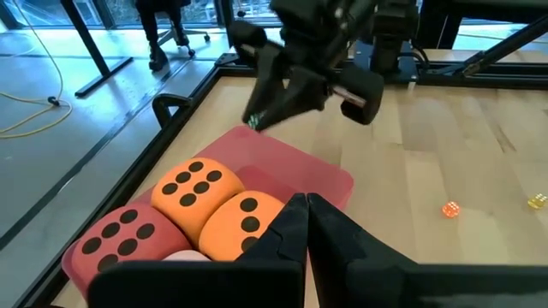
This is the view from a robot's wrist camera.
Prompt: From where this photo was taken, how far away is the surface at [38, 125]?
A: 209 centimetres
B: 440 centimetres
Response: A: 209 centimetres

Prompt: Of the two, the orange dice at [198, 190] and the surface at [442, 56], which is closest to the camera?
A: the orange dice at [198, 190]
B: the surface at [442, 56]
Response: A: the orange dice at [198, 190]

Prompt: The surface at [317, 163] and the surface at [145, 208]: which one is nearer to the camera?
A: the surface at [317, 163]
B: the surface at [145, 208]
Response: B: the surface at [145, 208]

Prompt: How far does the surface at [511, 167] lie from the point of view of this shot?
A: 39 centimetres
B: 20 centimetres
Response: A: 39 centimetres

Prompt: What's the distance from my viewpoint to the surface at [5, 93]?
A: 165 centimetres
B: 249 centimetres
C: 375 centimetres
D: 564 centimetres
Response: B: 249 centimetres

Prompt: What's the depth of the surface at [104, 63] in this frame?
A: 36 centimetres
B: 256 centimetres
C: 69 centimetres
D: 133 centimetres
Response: B: 256 centimetres

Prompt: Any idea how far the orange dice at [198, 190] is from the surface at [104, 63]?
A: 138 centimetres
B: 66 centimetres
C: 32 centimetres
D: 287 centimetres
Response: D: 287 centimetres

